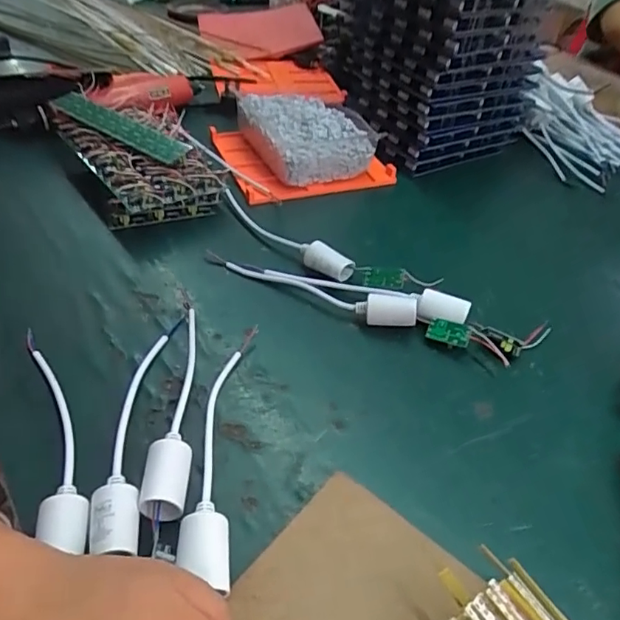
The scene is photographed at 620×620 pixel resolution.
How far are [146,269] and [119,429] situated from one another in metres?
0.18

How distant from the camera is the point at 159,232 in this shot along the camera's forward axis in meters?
0.56

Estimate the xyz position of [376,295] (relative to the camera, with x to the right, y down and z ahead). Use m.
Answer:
(0.058, -0.013, 0.469)

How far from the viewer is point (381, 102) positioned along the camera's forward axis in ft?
2.28

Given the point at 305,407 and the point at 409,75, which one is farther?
the point at 409,75

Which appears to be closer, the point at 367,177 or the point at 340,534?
the point at 340,534

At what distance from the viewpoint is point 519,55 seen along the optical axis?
2.110 ft

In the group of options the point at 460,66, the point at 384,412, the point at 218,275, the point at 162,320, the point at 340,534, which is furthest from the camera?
the point at 460,66

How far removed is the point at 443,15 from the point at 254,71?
413mm

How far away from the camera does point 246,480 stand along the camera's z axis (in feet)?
1.18

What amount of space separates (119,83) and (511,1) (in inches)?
19.23

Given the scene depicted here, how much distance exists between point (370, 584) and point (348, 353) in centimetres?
18.3

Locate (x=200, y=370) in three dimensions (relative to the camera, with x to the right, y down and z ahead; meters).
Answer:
(-0.086, 0.048, 0.420)

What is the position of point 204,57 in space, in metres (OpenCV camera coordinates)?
(-0.188, -0.452, 0.953)

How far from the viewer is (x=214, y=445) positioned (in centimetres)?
37.5

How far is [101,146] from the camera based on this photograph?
0.58 metres

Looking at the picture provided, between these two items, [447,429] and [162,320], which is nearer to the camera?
[447,429]

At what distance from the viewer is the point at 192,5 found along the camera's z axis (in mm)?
1240

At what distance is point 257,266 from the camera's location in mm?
506

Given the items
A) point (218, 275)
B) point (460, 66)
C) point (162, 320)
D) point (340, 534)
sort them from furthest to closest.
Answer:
point (460, 66)
point (218, 275)
point (162, 320)
point (340, 534)

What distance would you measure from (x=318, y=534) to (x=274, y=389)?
0.12 metres

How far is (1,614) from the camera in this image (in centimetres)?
21.5

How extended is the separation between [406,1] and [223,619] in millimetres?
619
